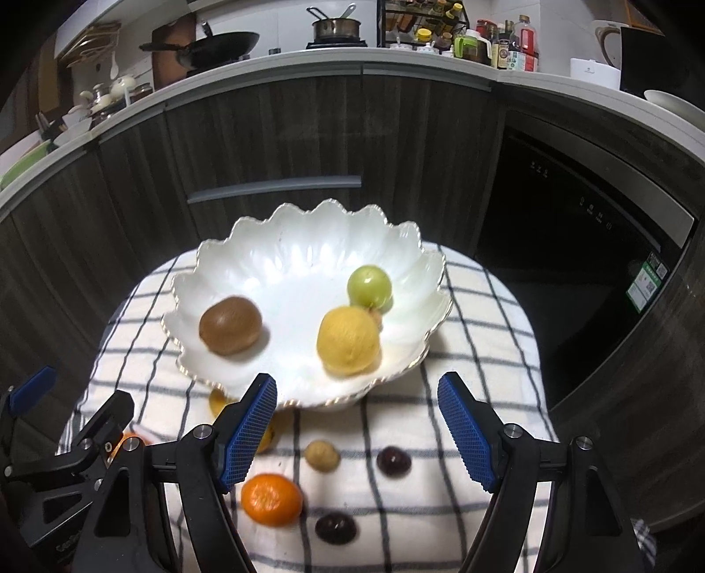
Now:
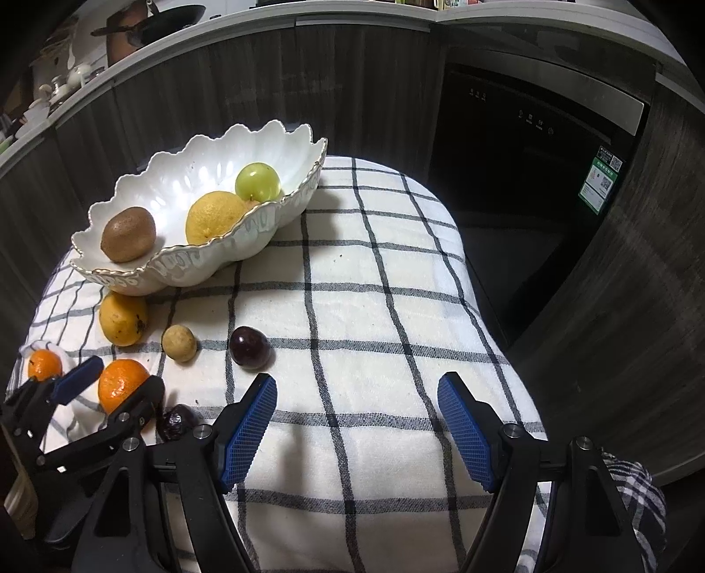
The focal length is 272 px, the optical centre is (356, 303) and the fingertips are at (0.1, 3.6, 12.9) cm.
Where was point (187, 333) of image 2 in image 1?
[332, 449]
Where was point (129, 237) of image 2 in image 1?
[239, 335]
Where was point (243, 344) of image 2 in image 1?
[395, 462]
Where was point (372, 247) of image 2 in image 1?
[475, 362]
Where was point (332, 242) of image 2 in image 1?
[442, 355]
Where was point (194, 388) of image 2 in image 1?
[338, 493]
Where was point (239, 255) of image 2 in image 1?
[382, 382]
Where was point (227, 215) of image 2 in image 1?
[370, 344]
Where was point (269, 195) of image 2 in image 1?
[383, 301]
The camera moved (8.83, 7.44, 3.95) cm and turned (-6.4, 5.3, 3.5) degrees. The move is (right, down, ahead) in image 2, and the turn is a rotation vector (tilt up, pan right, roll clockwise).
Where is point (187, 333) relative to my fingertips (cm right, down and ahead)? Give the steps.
Same point in image 1: (332, 449)
Lens distortion: too large to triangulate
Depth by eye ≈ 16.3 cm
Right of the camera ≈ -11.8 cm
Down from the camera ≈ 2.0 cm
Offset = (right, down, depth) - fingertips = (-11.8, 2.0, 16.3) - (0.1, 3.6, 12.9) = (-11.9, -1.6, 3.4) cm
Would closing now pinch that exact spot? no
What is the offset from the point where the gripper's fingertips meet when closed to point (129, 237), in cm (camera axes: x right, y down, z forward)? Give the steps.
Same point in image 1: (239, 335)
Lens distortion: too large to triangulate
Depth by eye ≈ 18.7 cm
Right of the camera ≈ -21.7 cm
Down from the camera ≈ -6.4 cm
Offset = (right, down, depth) - fingertips = (-21.7, -6.4, 18.7) - (0.1, 3.6, 12.9) = (-21.8, -10.0, 5.8) cm
Would closing now pinch that exact spot? no
